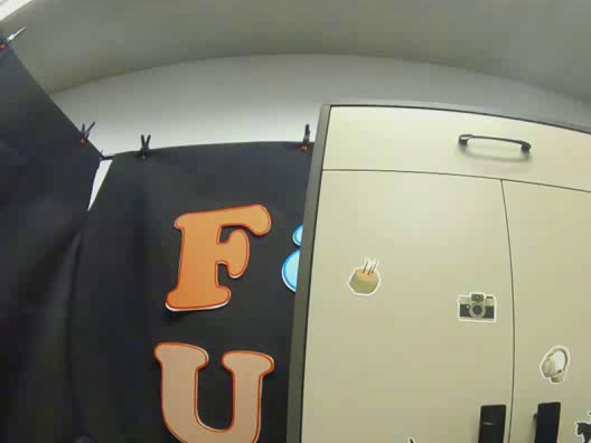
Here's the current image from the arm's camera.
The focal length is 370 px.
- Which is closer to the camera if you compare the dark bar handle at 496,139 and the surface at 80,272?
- the dark bar handle at 496,139
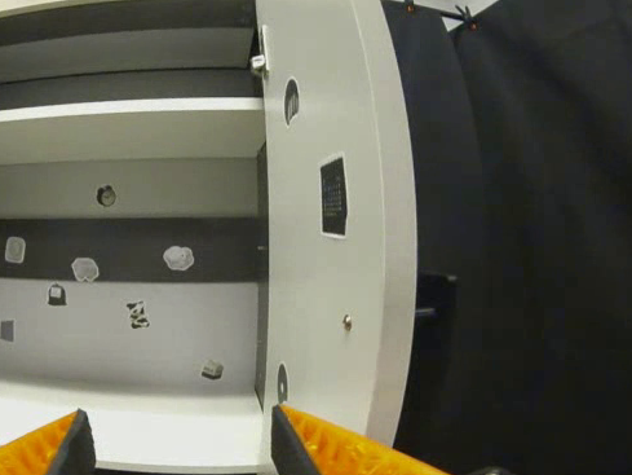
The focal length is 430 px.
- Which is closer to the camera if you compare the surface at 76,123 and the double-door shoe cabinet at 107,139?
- the surface at 76,123
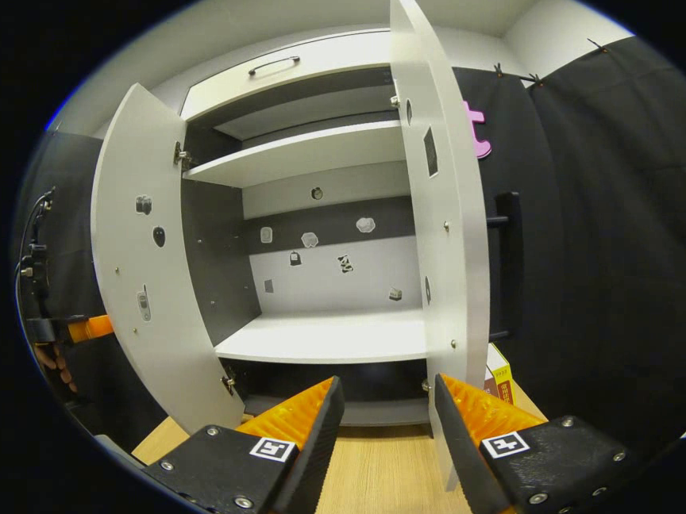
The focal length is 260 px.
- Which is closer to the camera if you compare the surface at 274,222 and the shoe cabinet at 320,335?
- the shoe cabinet at 320,335
